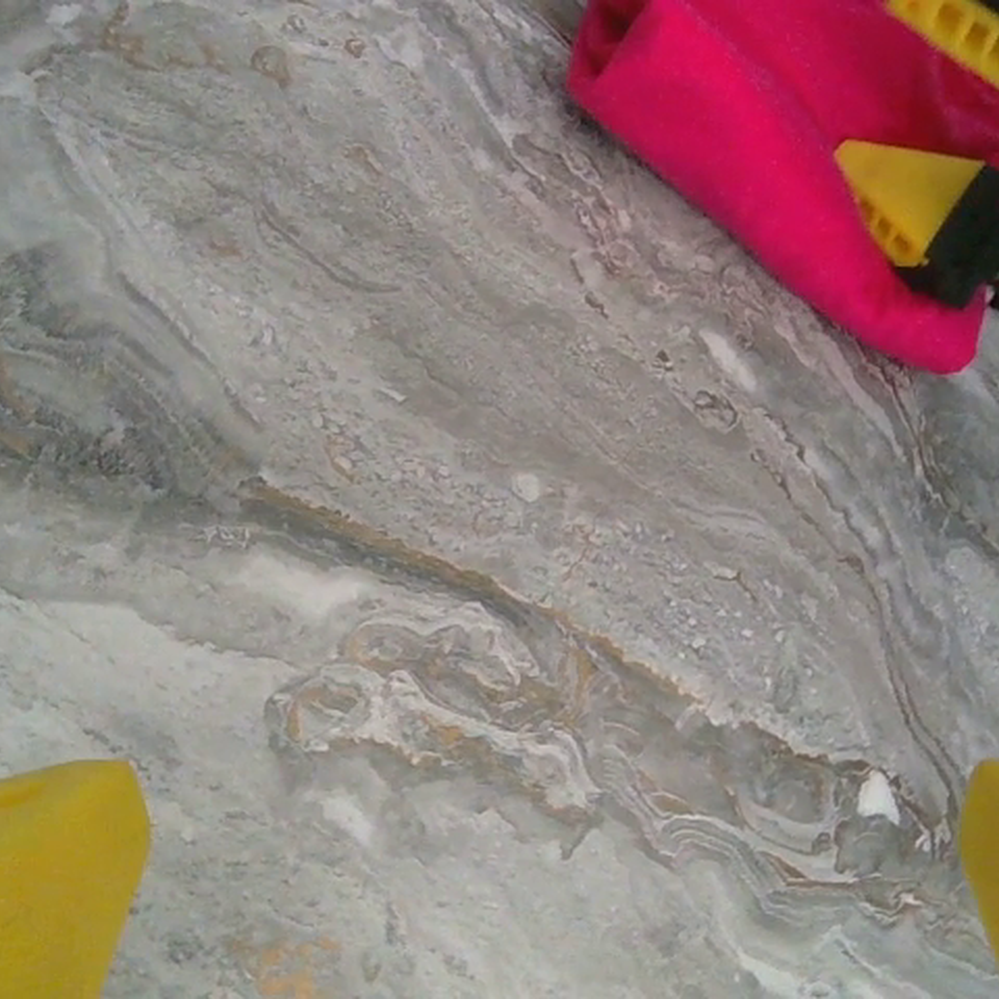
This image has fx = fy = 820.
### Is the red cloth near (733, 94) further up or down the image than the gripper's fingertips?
up

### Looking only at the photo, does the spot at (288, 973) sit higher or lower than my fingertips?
lower

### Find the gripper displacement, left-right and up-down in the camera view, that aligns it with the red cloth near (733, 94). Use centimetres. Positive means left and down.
(-6.6, -7.8)

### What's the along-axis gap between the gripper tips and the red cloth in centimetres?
26.2

